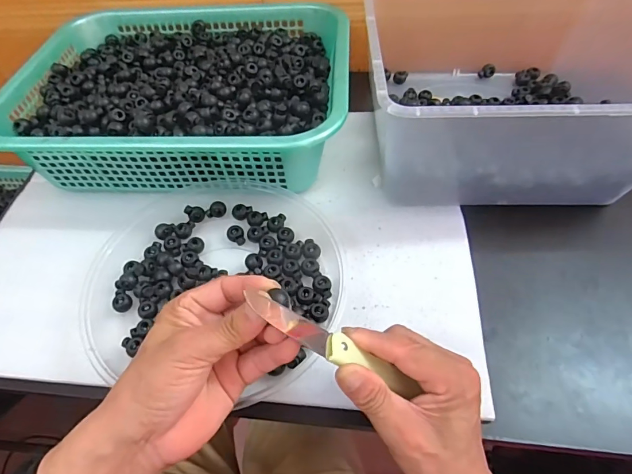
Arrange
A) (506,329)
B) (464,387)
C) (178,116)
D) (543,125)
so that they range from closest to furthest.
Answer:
1. (464,387)
2. (543,125)
3. (506,329)
4. (178,116)

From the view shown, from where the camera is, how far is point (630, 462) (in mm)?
592

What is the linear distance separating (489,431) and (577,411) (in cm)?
7.1

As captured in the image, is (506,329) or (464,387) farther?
(506,329)

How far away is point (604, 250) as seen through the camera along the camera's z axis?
0.422 meters

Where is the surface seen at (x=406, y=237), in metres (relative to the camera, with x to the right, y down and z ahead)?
(0.091, 0.001, 0.423)

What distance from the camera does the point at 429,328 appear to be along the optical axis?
0.368m

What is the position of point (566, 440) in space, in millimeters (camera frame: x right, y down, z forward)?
(192, 157, 329)

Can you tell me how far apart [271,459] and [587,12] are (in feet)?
2.161

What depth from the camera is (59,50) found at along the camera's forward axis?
530mm

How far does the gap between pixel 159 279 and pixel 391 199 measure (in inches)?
10.04

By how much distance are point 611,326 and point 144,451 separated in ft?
1.274

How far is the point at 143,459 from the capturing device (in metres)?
0.245

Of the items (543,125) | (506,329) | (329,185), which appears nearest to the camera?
(543,125)

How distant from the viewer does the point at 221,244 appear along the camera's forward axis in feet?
1.416

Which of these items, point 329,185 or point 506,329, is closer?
point 506,329

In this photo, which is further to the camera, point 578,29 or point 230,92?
point 578,29

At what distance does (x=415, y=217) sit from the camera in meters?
0.439

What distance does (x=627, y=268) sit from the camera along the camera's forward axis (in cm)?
40.1

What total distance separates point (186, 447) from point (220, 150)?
26.0 cm

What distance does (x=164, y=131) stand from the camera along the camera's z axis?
412 mm

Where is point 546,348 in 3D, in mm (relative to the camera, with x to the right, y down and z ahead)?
(199, 96, 369)

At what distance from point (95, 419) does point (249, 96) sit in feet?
1.116
